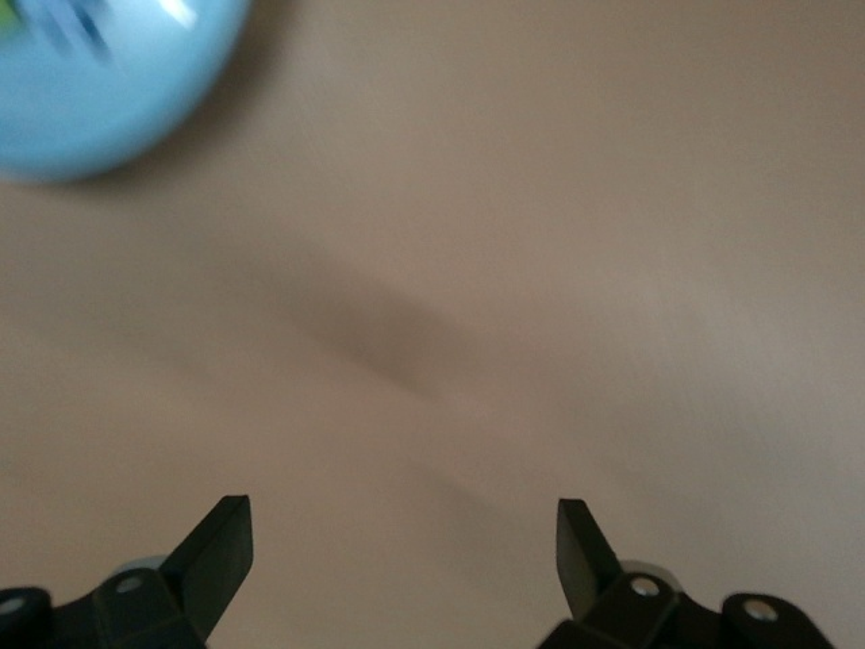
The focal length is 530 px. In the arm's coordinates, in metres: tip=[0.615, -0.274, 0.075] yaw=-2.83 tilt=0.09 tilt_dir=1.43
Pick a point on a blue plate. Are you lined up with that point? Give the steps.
Blue plate: pixel (100, 75)
Going straight down, the gripper lands at: (421, 435)
Error right in the picture ≈ -0.127 m
Error up in the picture ≈ 0.159 m
Picture right, in the arm's axes = (cos(yaw), sin(yaw)) = (cos(-2.83), sin(-2.83)) = (-0.952, -0.307)
Picture up, in the arm's axes = (-sin(yaw), cos(yaw)) = (0.307, -0.952)
Move = error right * picture right + error up * picture up = -0.127 * (-0.952, -0.307) + 0.159 * (0.307, -0.952) = (0.170, -0.112) m
Goal = tip + move = (0.615, -0.274) + (0.170, -0.112) = (0.785, -0.386) m
Length of the move = sqrt(0.170^2 + (-0.112)^2) = 0.204 m
Lined up (within 0.02 m)? 0.204 >= 0.02, so no
